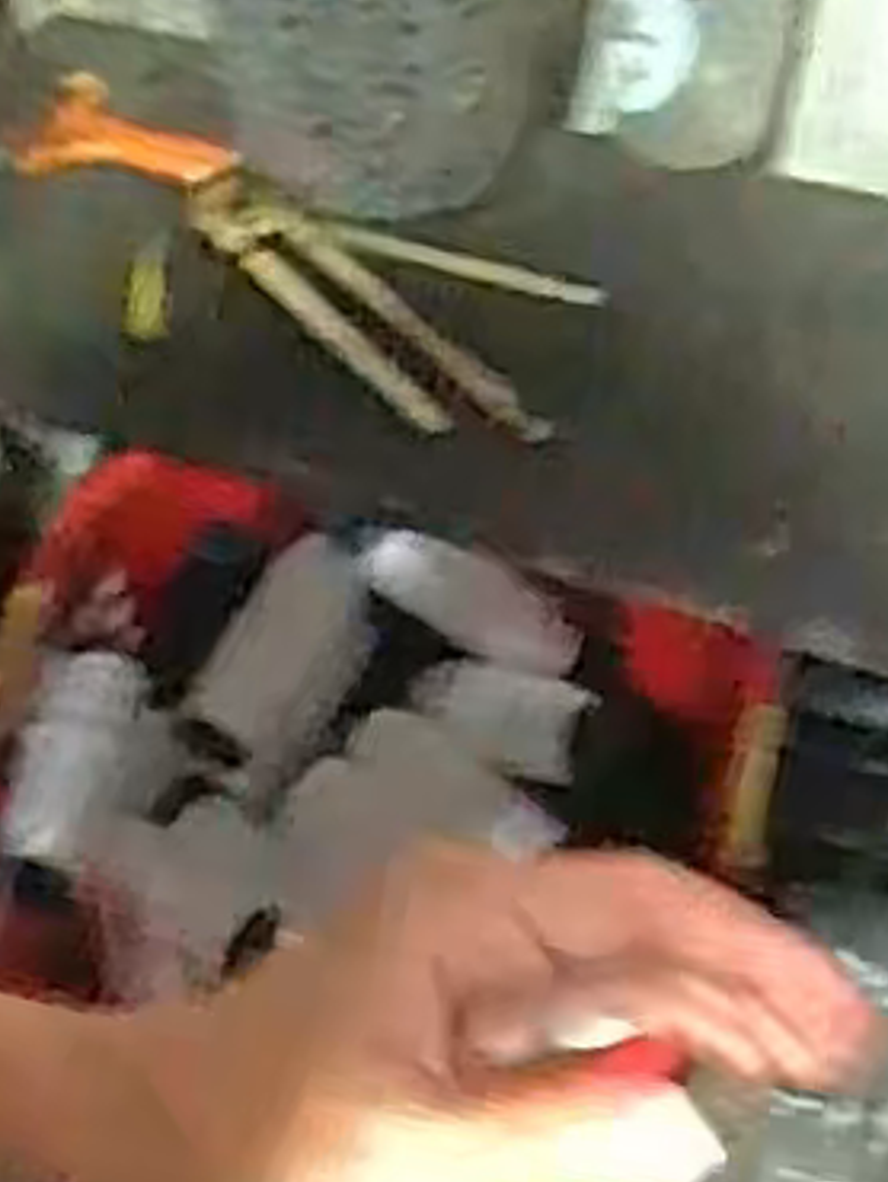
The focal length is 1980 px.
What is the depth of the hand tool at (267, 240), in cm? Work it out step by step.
Edges: (54, 87), (596, 312)
Real size across the line of sight ≈ 27.9 cm
Apparent size = √((596 − 54)² + (312 − 87)²) = 587 px
Distance = focal length × real size ÷ apparent size = 1980 × 27.9 ÷ 587 = 94.1 cm
